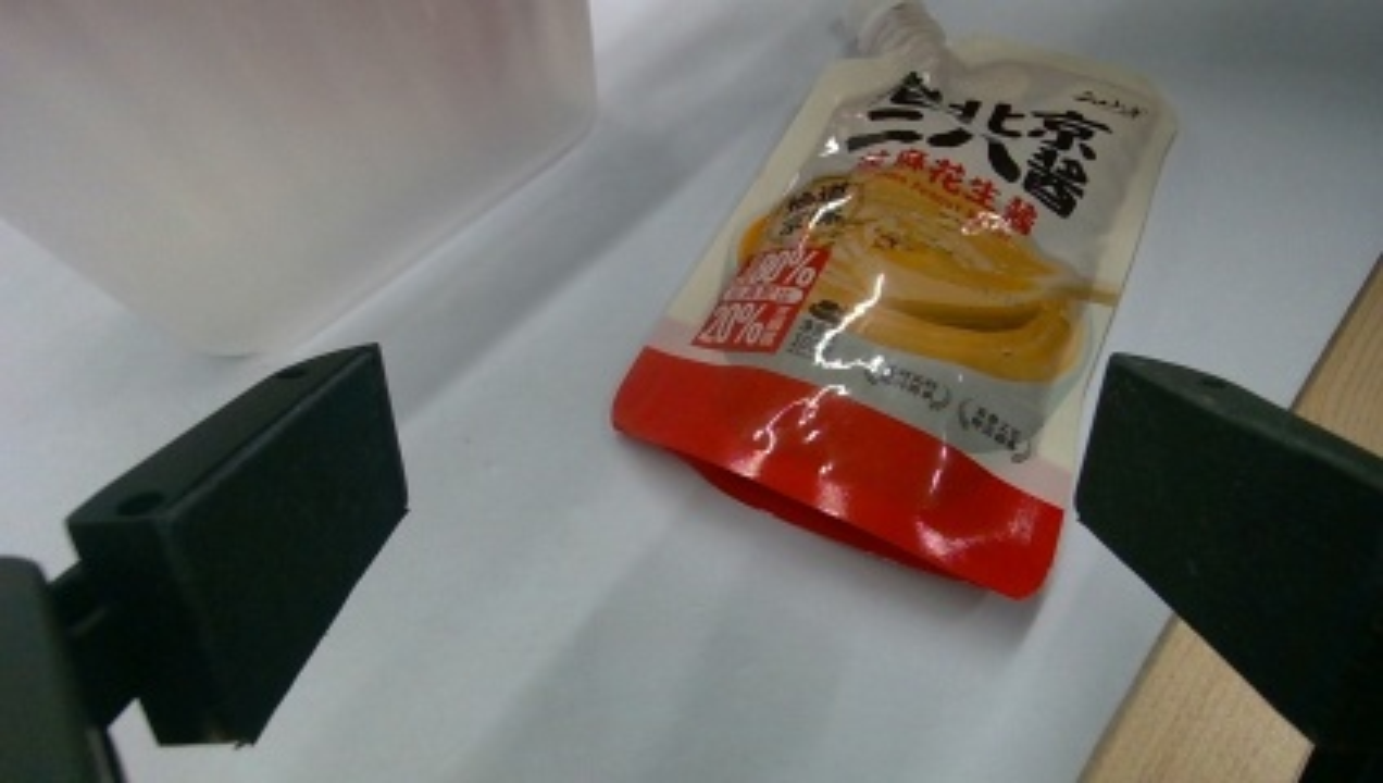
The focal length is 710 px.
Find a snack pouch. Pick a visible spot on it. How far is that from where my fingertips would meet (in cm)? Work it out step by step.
Where the fingertips would meet: pixel (754, 404), depth ≈ 11.2 cm
Snack pouch: pixel (856, 376), depth ≈ 13.6 cm
Forward = object depth - fingertip depth = 13.6 - 11.2 = 2.4 cm
Right of the fingertips ≈ 2.2 cm
Down from the fingertips ≈ -0.5 cm
Distance = sqrt(forward^2 + right^2 + down^2) = sqrt(2.4^2 + 2.2^2 + (-0.5)^2) = 3.3 cm
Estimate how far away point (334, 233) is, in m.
0.164
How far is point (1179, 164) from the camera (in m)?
0.188
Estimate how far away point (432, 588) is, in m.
0.146
